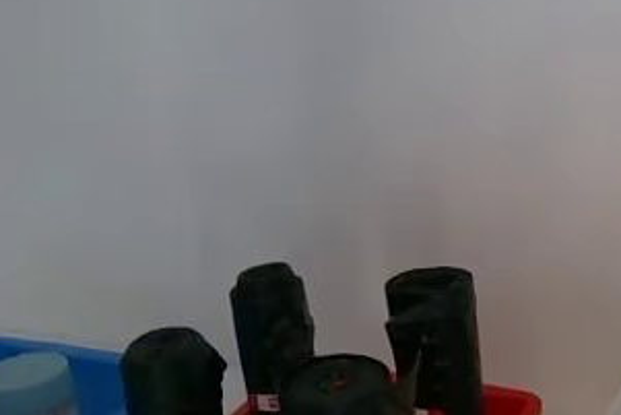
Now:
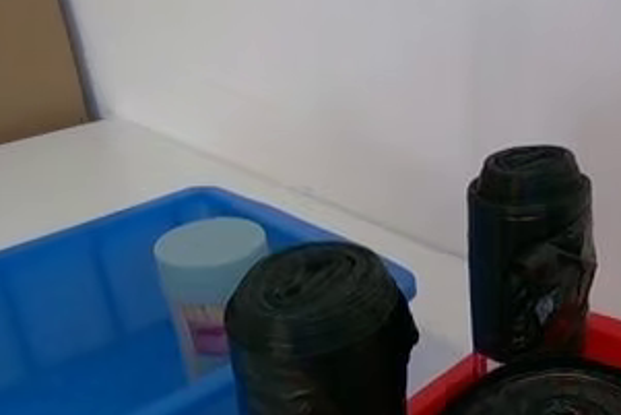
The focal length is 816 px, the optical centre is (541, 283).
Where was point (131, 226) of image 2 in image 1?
out of view
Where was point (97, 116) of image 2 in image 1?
out of view
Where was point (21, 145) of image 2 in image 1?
out of view
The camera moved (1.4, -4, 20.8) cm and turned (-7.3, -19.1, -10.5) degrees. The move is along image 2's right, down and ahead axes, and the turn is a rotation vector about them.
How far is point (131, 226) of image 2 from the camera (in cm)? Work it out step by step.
Match in image 1: out of view, so can't triangulate
Depth ≈ 42.9 cm
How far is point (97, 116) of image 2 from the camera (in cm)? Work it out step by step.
Match in image 1: out of view, so can't triangulate
Depth ≈ 78.0 cm
